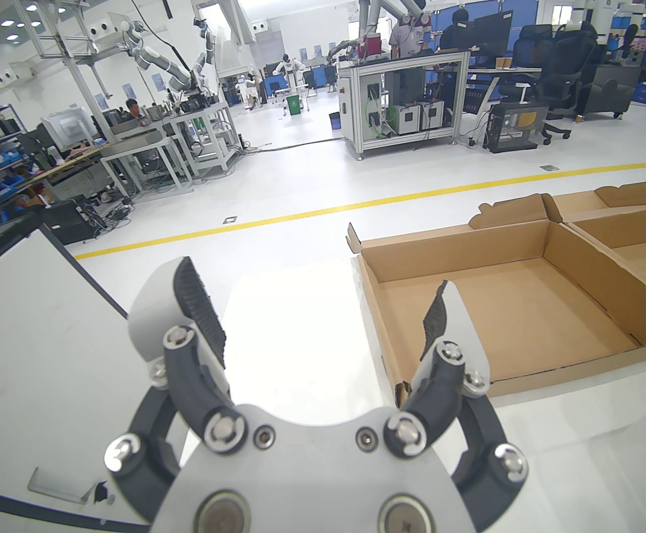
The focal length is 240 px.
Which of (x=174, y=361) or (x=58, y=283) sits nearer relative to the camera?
(x=174, y=361)

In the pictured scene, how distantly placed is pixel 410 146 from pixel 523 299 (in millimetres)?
3122

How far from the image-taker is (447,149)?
2662 millimetres

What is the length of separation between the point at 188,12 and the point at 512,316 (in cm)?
561.6

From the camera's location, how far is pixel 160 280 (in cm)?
8.8

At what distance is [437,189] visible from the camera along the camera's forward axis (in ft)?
6.74

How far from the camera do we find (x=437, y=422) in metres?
0.06

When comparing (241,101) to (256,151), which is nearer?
(256,151)

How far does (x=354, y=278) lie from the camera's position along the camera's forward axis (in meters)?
0.43

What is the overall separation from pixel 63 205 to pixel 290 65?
218.72 inches

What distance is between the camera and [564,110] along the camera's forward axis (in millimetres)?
2333

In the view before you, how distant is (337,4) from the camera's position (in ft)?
14.52

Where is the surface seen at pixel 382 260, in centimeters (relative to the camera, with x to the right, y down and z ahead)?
(11.3, -1.6, 40.0)

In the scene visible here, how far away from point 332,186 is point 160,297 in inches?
98.89

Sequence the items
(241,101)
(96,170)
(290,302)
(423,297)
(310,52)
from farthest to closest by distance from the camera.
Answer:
(241,101) > (310,52) > (96,170) > (290,302) > (423,297)

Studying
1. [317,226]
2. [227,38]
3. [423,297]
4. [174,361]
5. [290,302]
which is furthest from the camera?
[227,38]

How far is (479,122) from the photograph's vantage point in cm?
256.3

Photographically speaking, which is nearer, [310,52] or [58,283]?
[58,283]

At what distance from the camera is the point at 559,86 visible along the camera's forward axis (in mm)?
2326

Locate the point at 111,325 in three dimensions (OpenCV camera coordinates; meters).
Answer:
(-0.424, 0.116, 0.486)

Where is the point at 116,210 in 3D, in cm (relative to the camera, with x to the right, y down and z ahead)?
(-243.2, -73.2, 285.9)

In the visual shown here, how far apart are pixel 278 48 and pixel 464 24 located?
4488mm

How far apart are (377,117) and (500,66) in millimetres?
1257
